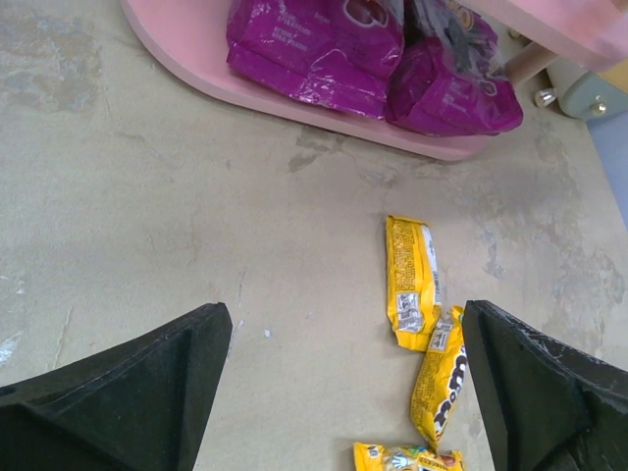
> Lateral offset, tool tip to the packets @ column 412, row 280? Roughly is fine. Write numbers in words.
Five centimetres right
> Is the packets @ column 412, row 280 beyond where the jaws end up after a 30 centimetres advance along their pointing direction?
No
